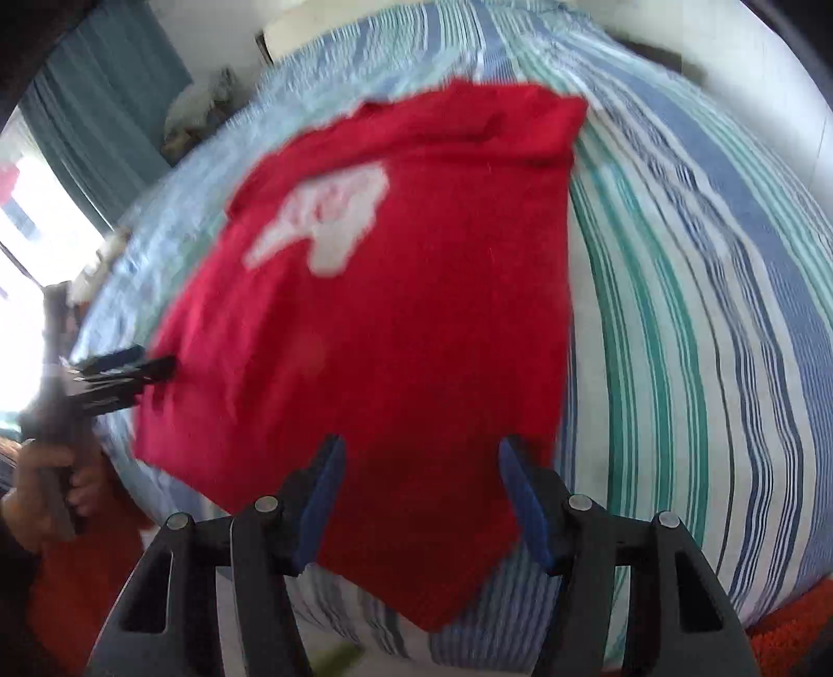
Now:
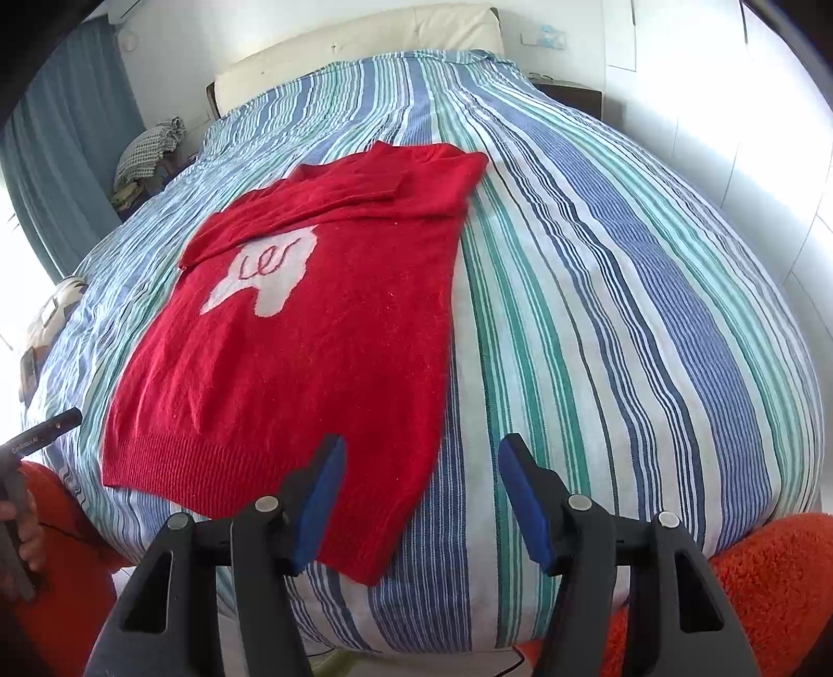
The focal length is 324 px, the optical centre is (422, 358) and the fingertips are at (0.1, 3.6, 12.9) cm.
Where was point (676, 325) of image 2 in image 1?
[802, 347]
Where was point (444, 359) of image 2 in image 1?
[559, 351]
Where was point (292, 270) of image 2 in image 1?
[358, 218]
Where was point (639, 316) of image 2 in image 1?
[769, 328]
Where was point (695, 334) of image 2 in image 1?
[817, 363]
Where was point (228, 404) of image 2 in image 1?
[274, 381]
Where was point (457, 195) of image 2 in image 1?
[562, 139]
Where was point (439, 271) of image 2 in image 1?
[548, 231]
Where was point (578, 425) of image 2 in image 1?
[707, 463]
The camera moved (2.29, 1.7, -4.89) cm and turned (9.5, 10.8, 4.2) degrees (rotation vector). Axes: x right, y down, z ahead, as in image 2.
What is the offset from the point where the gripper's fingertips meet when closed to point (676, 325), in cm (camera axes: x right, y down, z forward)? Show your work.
Same point in image 1: (802, 347)
Lens distortion: too large to triangulate
Depth by eye ≈ 16.9 cm
Right of the camera ≈ 17.3 cm
Down from the camera ≈ -2.2 cm
From the fingertips = (right, down, depth) - fingertips = (17.3, -2.2, 16.9) - (0.1, 3.6, 12.9) = (17.2, -5.8, 4.0) cm
If I closed now, would that point be between the fingertips? no
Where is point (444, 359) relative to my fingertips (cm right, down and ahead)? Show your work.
Same point in image 1: (559, 351)
Lens distortion: too large to triangulate
Depth by eye ≈ 18.6 cm
Right of the camera = (x - centre x) × depth / focal length = (444 - 422) × 18.6 / 324 = 1.3 cm
Down from the camera = (y - centre y) × depth / focal length = (359 - 358) × 18.6 / 324 = 0.1 cm
From the fingertips = (right, down, depth) - fingertips = (1.3, 0.1, 18.6) - (0.1, 3.6, 12.9) = (1.2, -3.5, 5.7) cm
If I closed now, would that point be between the fingertips? no
